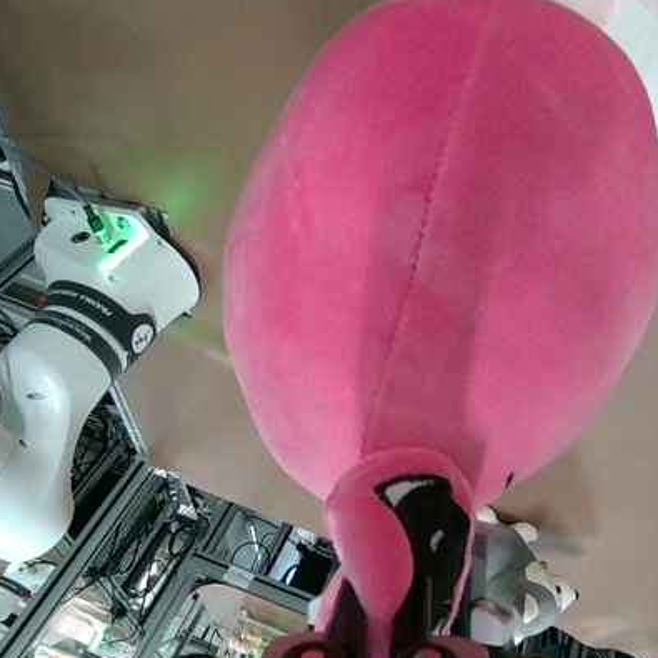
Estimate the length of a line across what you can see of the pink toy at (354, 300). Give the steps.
Physical size ≈ 12.6 cm
Opposite edges: (232, 222), (570, 439)
Apparent size = √((570 − 232)² + (439 − 222)²) = 402 px
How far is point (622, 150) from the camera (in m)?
0.191
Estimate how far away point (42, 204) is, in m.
0.838
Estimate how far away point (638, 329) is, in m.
0.209
